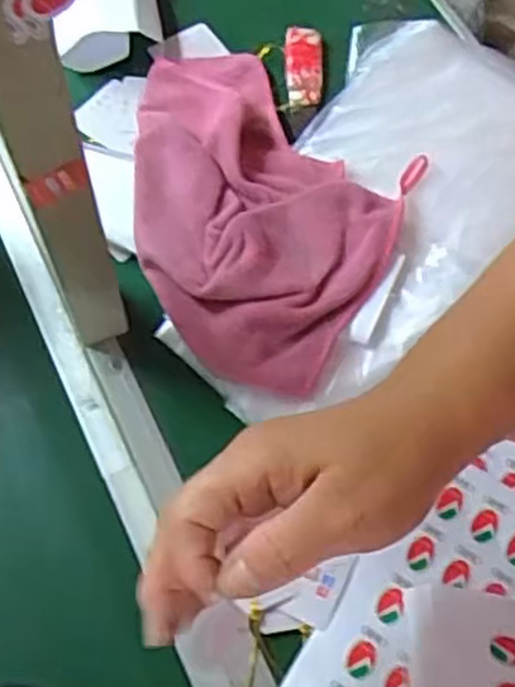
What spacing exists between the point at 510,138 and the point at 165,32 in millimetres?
263

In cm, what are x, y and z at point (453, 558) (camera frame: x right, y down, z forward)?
(10.7, 11.8, 45.8)

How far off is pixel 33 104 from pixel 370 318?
0.263 meters

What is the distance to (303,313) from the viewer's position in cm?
49.2

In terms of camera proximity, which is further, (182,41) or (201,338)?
(182,41)

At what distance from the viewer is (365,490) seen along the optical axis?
299 millimetres

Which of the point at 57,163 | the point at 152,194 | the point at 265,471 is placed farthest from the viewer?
the point at 152,194

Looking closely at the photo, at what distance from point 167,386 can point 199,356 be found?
2.6 cm

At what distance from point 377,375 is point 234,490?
20.7 centimetres

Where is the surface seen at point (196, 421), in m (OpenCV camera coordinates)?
(-0.036, 0.046, 0.483)

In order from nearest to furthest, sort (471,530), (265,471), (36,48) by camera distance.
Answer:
(36,48) < (265,471) < (471,530)

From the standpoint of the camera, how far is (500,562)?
460 millimetres

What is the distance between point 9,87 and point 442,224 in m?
0.326

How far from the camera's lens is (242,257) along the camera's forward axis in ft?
1.616

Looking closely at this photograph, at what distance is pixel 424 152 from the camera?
22.03 inches

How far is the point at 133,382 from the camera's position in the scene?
0.496 meters

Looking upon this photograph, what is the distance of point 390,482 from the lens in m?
0.301

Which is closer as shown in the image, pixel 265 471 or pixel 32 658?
pixel 265 471

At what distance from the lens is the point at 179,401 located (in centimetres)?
49.1

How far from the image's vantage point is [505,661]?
41.0 cm

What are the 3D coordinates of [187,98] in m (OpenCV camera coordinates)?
(-0.048, -0.170, 0.568)

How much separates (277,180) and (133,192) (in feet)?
0.310

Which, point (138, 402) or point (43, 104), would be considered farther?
point (138, 402)
